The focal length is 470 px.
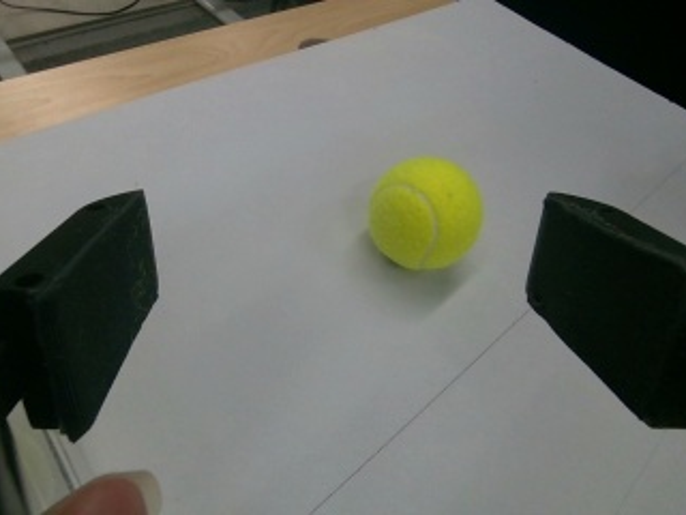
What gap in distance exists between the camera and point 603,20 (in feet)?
2.589

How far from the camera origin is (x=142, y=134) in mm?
325

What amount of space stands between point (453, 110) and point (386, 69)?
0.076 meters

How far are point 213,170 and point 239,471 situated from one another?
19.6cm

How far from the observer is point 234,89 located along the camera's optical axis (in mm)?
378

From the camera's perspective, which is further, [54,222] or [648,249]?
[54,222]

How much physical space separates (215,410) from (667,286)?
0.194 meters

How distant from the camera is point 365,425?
0.228m

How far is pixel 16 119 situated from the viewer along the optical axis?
0.339 m

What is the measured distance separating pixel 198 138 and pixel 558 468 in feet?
0.991

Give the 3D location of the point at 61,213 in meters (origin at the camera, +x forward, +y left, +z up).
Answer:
(0.270, 0.171, 0.027)

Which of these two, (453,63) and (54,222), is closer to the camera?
(54,222)

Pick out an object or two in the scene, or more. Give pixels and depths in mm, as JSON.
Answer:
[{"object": "ball", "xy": [425, 213], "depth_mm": 251}]

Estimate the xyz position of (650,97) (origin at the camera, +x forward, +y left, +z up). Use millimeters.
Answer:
(506, -322, 168)

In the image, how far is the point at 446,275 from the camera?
0.976ft

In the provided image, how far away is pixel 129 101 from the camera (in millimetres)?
345

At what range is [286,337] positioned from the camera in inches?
9.77
